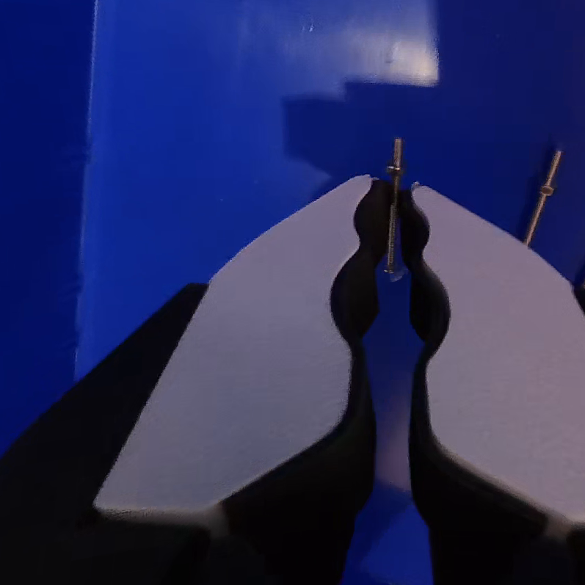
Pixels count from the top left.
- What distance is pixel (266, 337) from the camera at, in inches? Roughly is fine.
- It's about 3 inches away.
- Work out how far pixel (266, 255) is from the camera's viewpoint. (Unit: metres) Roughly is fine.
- The depth is 0.10 metres.
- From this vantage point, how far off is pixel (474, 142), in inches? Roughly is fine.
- Close to 5 inches.
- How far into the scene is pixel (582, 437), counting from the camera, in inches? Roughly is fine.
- 3 inches.
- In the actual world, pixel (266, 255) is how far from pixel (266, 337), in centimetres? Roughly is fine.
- About 2 centimetres, straight-line.
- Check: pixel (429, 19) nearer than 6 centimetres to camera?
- no
